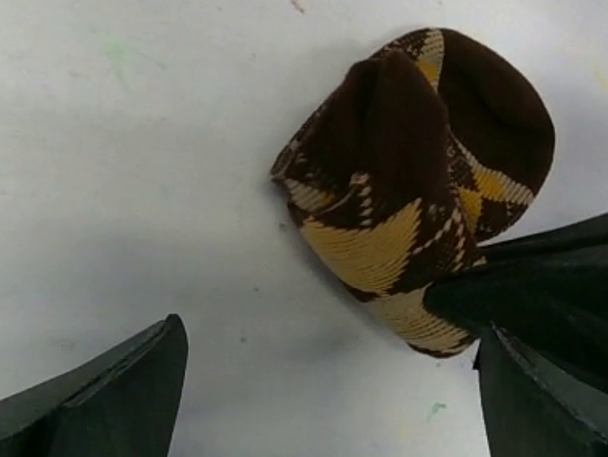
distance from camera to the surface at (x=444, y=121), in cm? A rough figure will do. about 18 centimeters
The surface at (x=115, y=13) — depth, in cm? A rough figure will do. about 19 centimeters
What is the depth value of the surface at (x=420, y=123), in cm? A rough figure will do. about 18 centimeters
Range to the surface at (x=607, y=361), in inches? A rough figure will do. about 7 inches
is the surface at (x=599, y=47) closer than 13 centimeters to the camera no
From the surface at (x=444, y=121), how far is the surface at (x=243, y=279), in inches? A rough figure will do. about 3 inches
